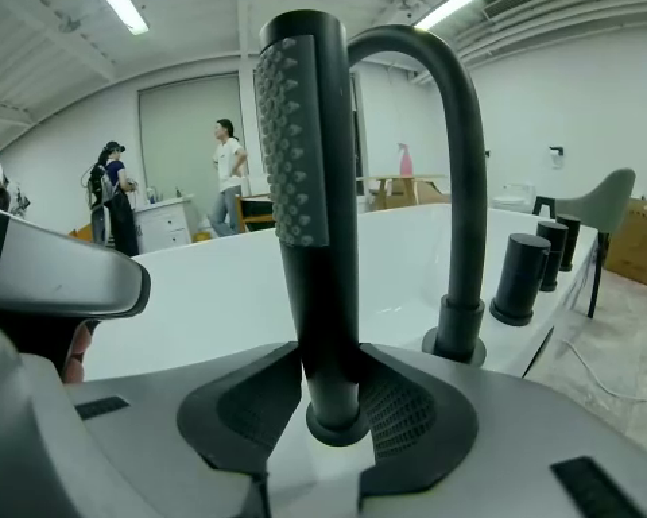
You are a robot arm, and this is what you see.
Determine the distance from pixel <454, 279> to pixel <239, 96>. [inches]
~132.3 in.

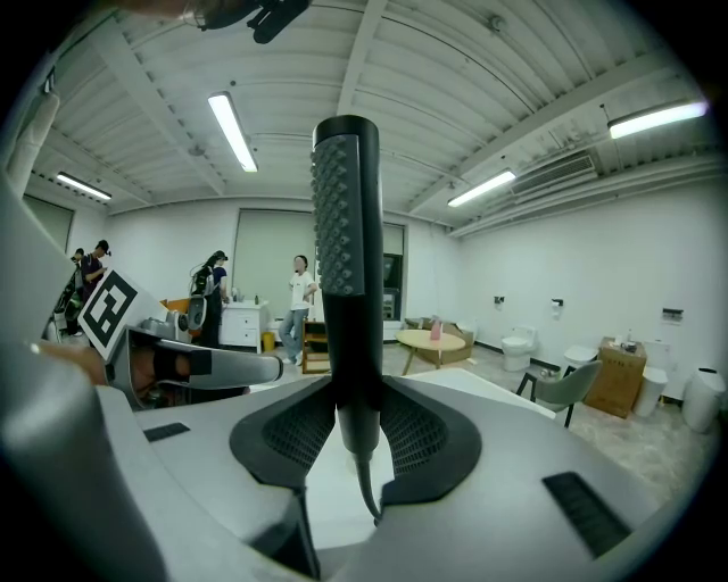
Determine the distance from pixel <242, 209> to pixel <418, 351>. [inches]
~161.8 in.

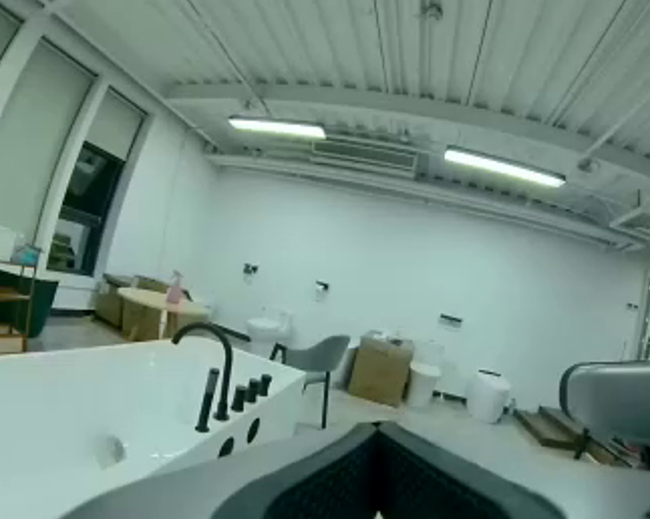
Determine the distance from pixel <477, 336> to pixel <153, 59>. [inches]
~193.5 in.

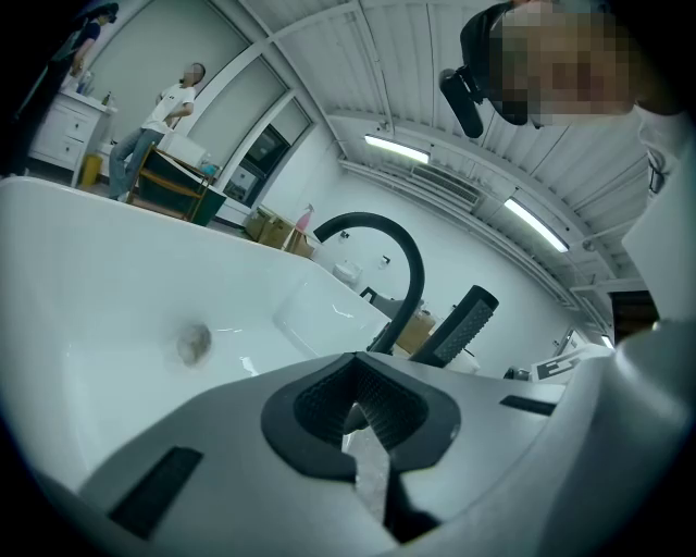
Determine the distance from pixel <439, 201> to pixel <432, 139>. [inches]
~47.0 in.

